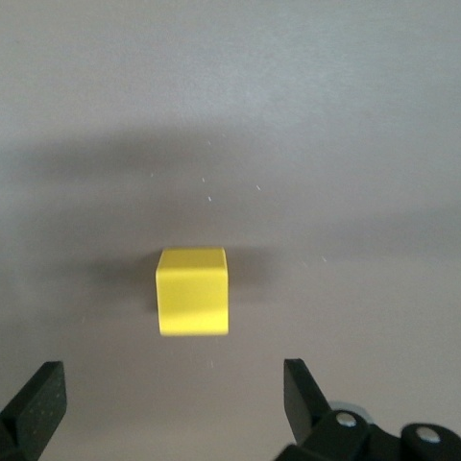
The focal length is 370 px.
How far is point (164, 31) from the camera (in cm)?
26.4
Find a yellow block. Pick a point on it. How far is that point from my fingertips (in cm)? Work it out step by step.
Where the fingertips would meet: at (174, 367), depth ~ 16.4 cm
Yellow block: at (191, 274), depth ~ 25.4 cm
Forward = object depth - fingertip depth = 25.4 - 16.4 = 9.0 cm
Right of the fingertips ~ 0.6 cm
Down from the fingertips ~ -3.1 cm
Straight-line distance = sqrt(forward**2 + right**2 + down**2) = sqrt(9.0**2 + 0.6**2 + (-3.1)**2) = 9.5 cm
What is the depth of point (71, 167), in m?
0.293
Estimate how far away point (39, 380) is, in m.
0.131
